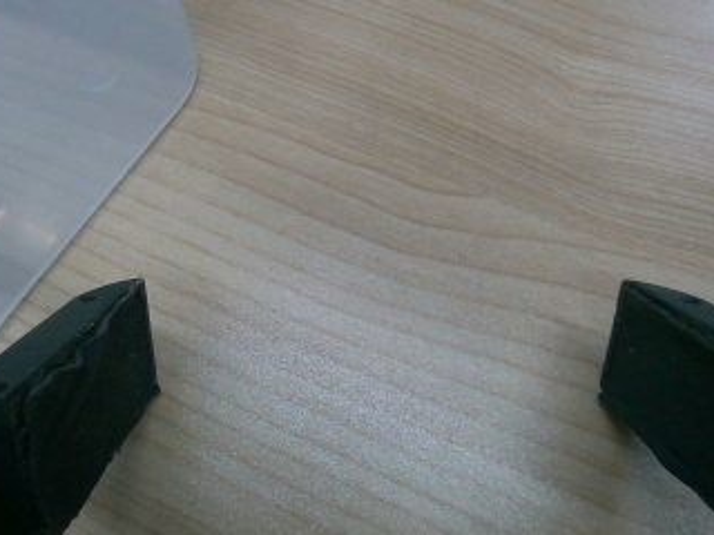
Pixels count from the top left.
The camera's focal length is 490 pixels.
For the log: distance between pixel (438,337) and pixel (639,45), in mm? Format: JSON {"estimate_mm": 114}
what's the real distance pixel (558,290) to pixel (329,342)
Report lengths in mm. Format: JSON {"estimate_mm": 53}
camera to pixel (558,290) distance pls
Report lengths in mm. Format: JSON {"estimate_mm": 110}
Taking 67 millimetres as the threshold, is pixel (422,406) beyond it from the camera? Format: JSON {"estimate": true}
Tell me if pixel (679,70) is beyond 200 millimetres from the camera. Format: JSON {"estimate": false}
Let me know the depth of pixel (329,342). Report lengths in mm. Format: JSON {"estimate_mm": 102}
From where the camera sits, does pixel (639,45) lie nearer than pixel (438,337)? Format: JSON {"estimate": false}
